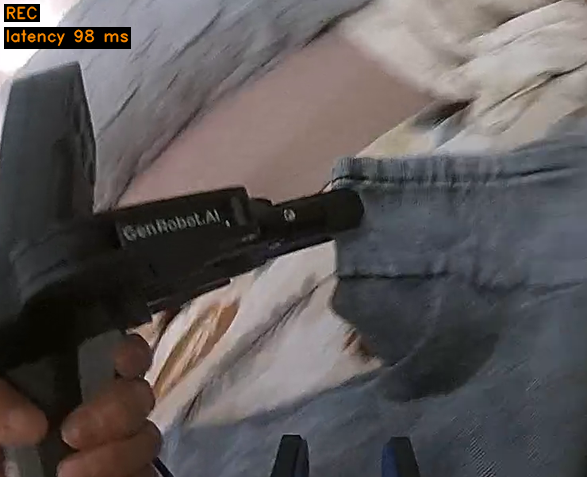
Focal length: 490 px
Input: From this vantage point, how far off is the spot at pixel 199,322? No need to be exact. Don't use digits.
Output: six hundred millimetres
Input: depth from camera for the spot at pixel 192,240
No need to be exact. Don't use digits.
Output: one hundred fifty-five millimetres
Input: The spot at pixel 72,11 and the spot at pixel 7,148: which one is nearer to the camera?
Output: the spot at pixel 7,148
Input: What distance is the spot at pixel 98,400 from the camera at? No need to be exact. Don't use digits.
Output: one hundred fifty-five millimetres
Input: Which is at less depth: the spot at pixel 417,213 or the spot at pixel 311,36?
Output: the spot at pixel 417,213
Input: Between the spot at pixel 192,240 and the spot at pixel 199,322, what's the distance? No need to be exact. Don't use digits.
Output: four hundred sixty-five millimetres
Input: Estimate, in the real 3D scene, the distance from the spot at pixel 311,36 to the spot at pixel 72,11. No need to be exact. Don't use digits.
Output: four hundred thirty-four millimetres
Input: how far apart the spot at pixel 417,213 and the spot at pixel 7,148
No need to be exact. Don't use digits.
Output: one hundred eighty-six millimetres
